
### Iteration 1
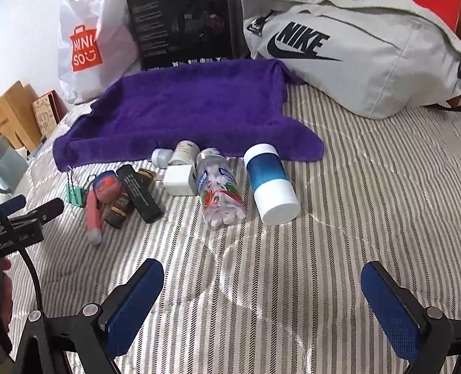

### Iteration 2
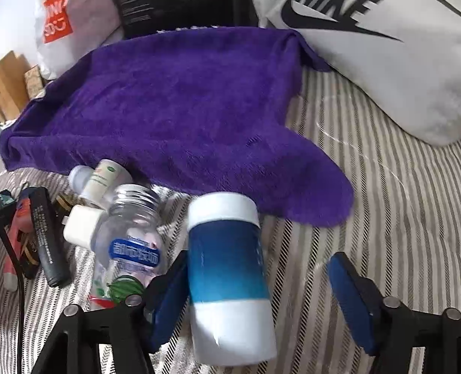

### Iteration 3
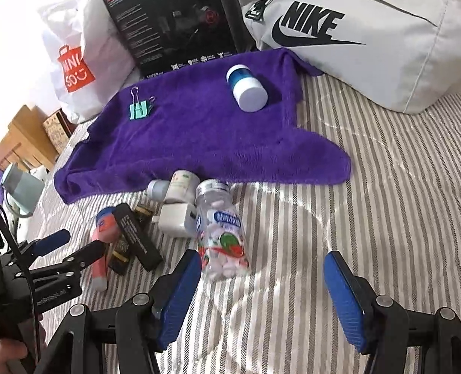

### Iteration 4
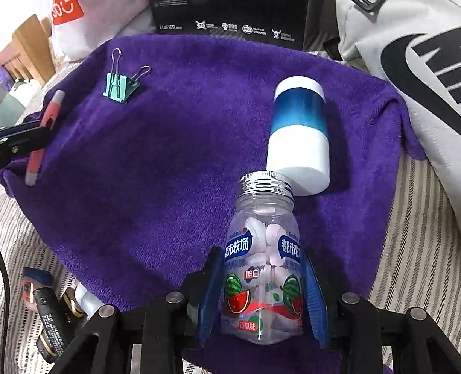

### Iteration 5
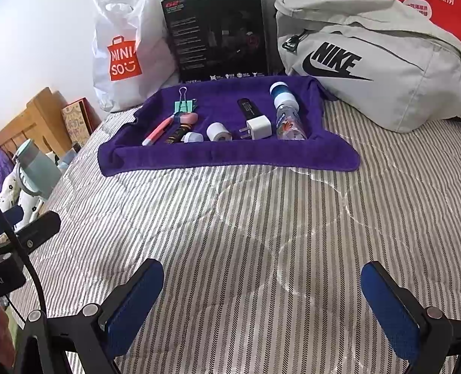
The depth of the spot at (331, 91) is 35.7 cm.
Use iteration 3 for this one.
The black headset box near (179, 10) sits 30.5 cm from the camera.
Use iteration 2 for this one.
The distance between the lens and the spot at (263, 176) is 11.3 cm.
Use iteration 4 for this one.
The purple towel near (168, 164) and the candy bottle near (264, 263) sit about 10.3 cm from each other.
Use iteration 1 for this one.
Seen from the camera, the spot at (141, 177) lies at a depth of 26.0 cm.
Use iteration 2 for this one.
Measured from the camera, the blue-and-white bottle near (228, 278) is 8.5 cm away.
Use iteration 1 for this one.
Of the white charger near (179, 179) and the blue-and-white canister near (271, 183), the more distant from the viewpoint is the white charger.
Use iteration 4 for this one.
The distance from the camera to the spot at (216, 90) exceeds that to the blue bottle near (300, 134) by 7.1 cm.
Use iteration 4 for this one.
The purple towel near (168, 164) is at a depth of 16.1 cm.
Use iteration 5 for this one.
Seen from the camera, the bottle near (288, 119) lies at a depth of 29.3 cm.
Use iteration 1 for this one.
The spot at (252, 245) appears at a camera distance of 19.9 cm.
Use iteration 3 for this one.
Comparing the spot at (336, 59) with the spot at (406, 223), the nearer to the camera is the spot at (406, 223).
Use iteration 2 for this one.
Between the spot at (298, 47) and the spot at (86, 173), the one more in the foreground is the spot at (86, 173).
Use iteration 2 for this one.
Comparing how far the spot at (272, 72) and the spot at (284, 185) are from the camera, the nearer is the spot at (284, 185).
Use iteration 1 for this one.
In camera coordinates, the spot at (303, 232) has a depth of 19.8 cm.
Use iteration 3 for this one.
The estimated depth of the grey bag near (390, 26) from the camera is 13.8 cm.
